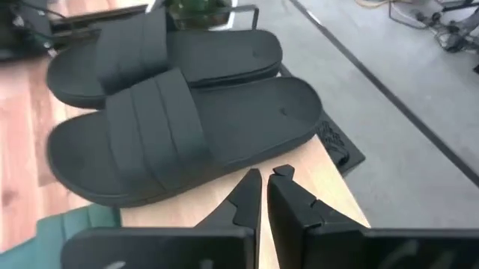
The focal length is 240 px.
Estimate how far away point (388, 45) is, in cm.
206.0
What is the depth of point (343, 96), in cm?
168.7
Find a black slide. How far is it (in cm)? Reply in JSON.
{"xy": [137, 49], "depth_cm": 22.2}
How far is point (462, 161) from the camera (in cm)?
149.7
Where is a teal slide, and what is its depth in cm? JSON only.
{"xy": [70, 220], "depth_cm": 27.2}
